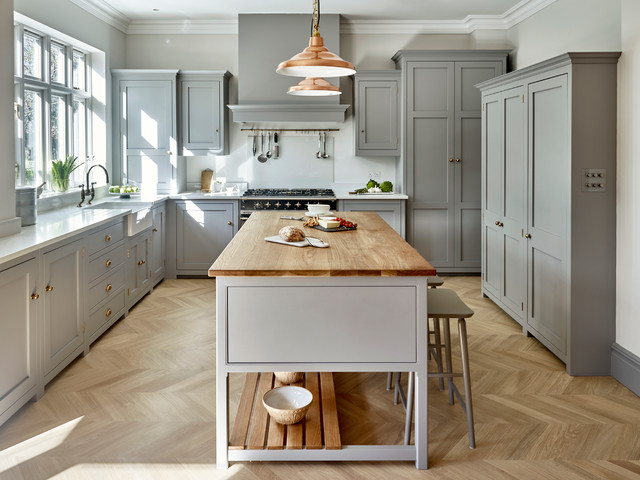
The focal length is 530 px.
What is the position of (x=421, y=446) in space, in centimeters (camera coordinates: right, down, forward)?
(44, 89, 231)

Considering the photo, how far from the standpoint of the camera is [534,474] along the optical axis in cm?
227

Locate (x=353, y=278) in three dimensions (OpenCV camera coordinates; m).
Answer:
(0.14, 0.16, 2.24)

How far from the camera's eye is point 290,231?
283 cm

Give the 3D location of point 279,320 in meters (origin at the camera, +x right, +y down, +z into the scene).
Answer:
(-0.17, 0.34, 2.26)

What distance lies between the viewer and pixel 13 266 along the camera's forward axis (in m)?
2.67

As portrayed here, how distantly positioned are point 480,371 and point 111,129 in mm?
4693

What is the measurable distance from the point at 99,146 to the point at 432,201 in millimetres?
3725

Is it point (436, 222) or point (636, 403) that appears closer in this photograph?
point (636, 403)

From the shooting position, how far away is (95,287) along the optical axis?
3865 millimetres

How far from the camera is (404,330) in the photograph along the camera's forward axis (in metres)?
2.26

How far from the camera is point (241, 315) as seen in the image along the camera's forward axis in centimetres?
224

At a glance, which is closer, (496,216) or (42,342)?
(42,342)

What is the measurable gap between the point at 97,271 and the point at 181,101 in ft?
9.04

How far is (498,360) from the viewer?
11.8 ft

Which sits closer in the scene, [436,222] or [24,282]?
[24,282]

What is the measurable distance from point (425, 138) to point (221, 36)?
8.83 feet

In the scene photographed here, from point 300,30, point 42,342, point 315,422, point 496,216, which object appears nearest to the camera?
point 315,422

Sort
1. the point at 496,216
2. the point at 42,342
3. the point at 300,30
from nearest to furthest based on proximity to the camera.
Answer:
the point at 42,342, the point at 496,216, the point at 300,30

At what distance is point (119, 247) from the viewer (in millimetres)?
4371

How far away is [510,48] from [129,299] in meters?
4.90

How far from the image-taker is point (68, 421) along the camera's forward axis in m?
2.72

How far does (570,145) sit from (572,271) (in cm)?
76
